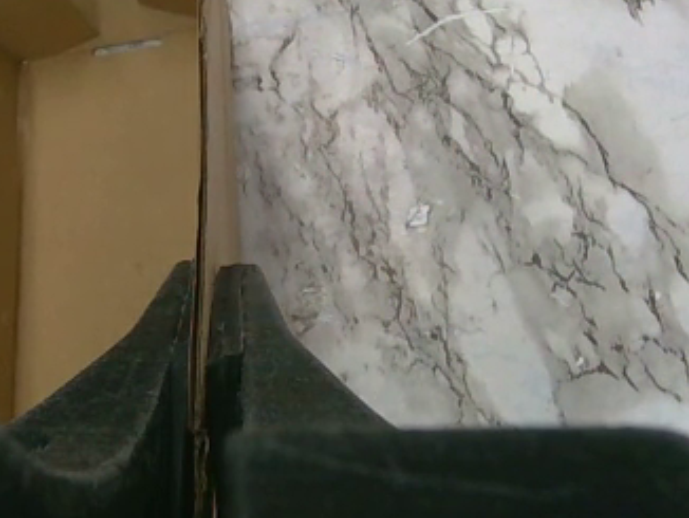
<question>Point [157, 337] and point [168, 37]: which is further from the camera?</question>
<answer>Point [168, 37].</answer>
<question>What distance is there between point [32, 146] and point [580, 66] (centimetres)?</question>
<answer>21.4 cm.</answer>
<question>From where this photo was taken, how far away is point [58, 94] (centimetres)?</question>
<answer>32.4 cm.</answer>
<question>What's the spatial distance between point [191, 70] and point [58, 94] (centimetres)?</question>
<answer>5.5 cm.</answer>
